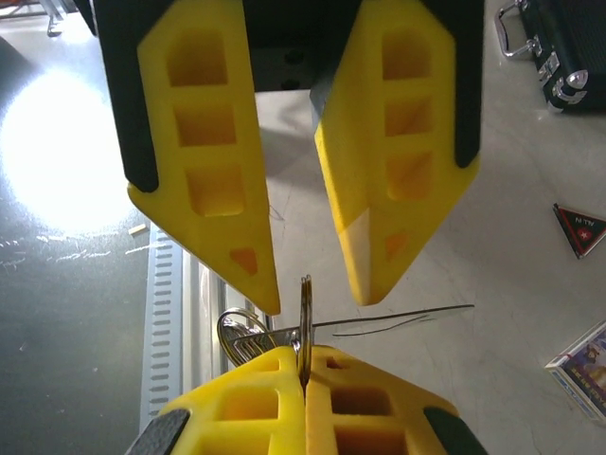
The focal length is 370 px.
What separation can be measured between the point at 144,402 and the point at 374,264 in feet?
1.22

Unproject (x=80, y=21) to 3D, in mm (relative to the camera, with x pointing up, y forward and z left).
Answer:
(338, 601, 356)

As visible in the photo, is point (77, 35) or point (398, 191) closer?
point (398, 191)

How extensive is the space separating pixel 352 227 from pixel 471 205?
0.41 metres

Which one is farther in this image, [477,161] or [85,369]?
[85,369]

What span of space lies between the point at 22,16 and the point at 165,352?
614mm

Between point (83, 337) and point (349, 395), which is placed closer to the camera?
point (349, 395)

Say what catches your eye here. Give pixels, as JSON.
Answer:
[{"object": "silvery keyring", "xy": [305, 305]}, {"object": "thin wire", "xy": [407, 315]}]

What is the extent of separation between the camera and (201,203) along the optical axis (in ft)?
0.25

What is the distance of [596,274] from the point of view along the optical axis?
411 mm

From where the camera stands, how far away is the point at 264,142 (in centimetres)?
49.3

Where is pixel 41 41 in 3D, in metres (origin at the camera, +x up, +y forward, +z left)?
(0.296, 0.583, 0.407)

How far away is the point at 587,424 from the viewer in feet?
1.15

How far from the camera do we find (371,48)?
74mm

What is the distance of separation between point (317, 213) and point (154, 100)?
0.39 m

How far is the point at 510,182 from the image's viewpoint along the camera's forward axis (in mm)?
461

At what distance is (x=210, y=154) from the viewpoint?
0.234 ft

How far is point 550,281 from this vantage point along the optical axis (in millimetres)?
409
